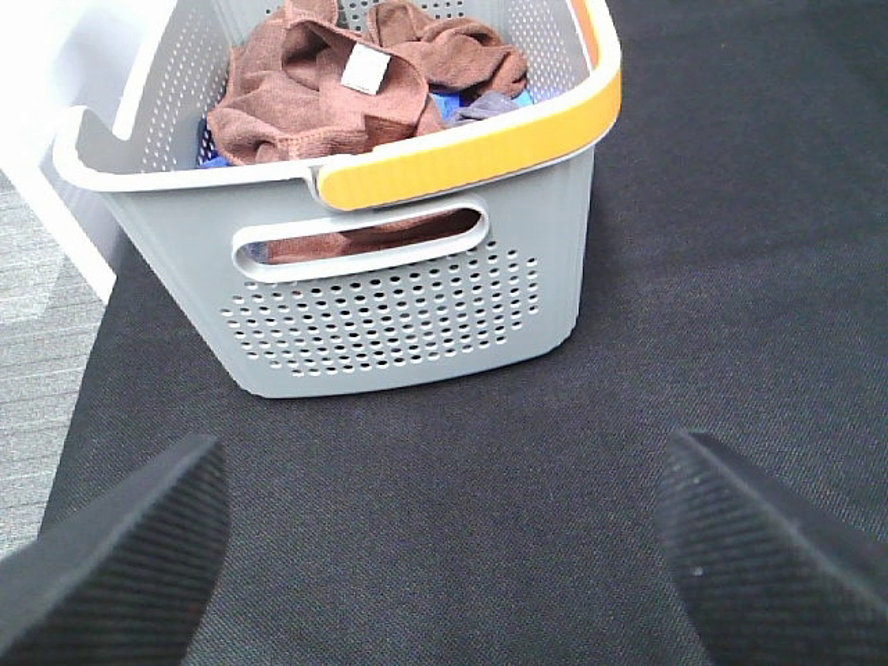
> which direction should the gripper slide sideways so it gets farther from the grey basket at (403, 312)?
right
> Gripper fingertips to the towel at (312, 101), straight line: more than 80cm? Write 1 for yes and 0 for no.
0
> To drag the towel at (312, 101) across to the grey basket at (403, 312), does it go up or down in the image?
down
